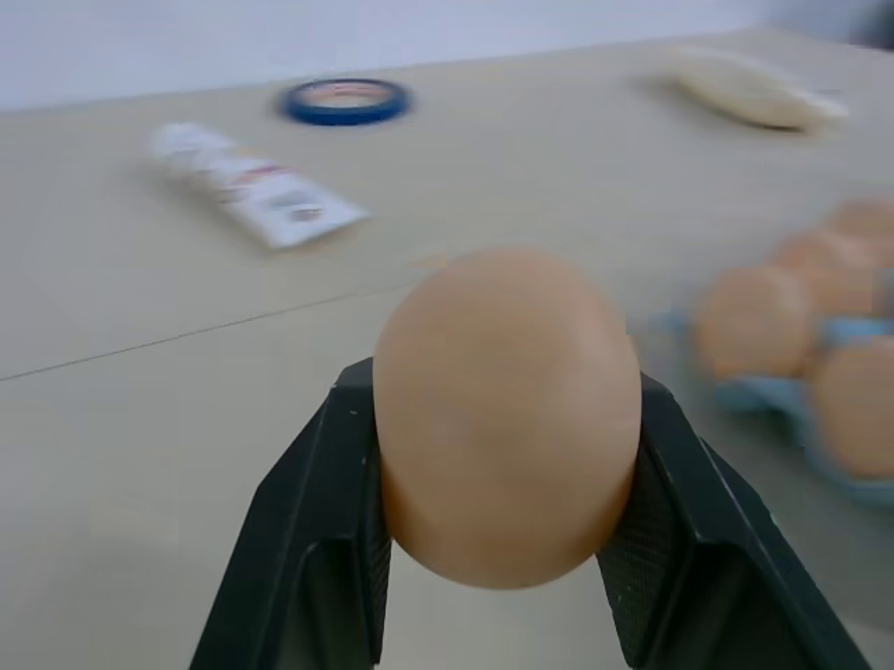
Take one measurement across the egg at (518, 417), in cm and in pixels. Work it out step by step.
True size ≈ 3.2 cm
Edges: (378, 430), (640, 406)
Size in pixels = √((640 - 378)² + (430 - 406)²) = 263 px
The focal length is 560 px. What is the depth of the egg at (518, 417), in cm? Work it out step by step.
Depth = focal length · true size / size in pixels = 560 · 3.2 / 263 = 6.8 cm
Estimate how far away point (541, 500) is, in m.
0.06
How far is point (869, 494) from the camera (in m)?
0.15
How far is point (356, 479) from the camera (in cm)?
6.1
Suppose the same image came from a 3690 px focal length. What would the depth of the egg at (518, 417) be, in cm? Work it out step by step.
Depth = focal length · true size / size in pixels = 3690 · 3.2 / 263 = 44.9 cm
